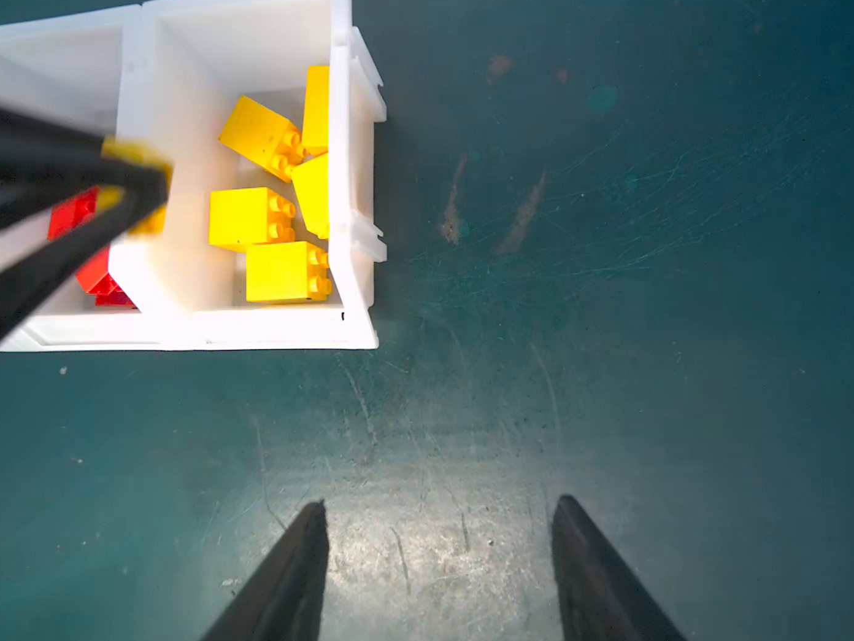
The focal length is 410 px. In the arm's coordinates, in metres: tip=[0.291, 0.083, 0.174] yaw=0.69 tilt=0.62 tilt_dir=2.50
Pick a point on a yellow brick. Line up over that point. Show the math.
Yellow brick: at (250, 214)
Where the gripper would land: (469, 415)
Error right in the image ≈ -0.131 m
Error up in the image ≈ 0.116 m
Image right, in the arm's axes = (cos(yaw), sin(yaw)) = (cos(0.69), sin(0.69)) = (0.771, 0.637)
Image up, in the arm's axes = (-sin(yaw), cos(yaw)) = (-0.637, 0.771)
Move = error right × image right + error up × image up = -0.131 × (0.771, 0.637) + 0.116 × (-0.637, 0.771) = (-0.175, 0.006) m
Goal = tip + move = (0.291, 0.083) + (-0.175, 0.006) = (0.116, 0.089) m
Distance to move = √((-0.175)² + 0.006²) = 0.175 m
Lined up to begin with (within 0.02 m)? 0.175 ≥ 0.02, so no
